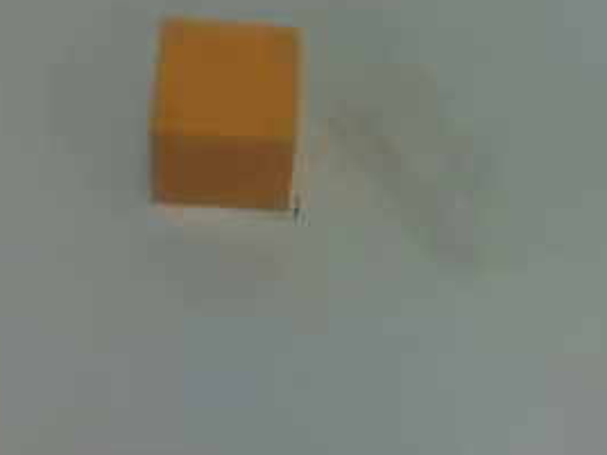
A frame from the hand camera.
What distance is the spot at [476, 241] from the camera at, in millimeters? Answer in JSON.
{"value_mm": 413}

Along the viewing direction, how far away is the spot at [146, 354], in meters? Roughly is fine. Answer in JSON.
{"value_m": 0.39}

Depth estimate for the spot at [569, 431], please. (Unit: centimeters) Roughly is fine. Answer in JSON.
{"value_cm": 38}

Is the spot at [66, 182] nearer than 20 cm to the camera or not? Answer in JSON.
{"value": false}

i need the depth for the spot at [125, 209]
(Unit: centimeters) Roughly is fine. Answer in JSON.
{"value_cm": 41}

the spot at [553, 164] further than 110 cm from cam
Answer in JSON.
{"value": false}

